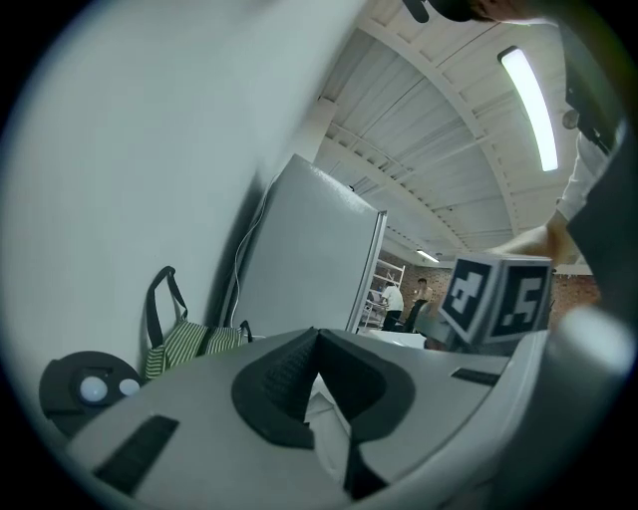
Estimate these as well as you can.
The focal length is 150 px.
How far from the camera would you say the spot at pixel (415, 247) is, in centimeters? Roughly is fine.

Depth: 459cm.

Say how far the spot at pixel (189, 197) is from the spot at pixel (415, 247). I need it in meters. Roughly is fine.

Roughly 5.61m.

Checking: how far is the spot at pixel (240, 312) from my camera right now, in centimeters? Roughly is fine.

Around 51cm.

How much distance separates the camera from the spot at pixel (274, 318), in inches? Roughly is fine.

Looks like 22in.

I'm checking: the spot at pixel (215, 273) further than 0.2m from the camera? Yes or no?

yes

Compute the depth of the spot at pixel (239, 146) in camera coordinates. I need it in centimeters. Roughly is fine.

That's 33cm.

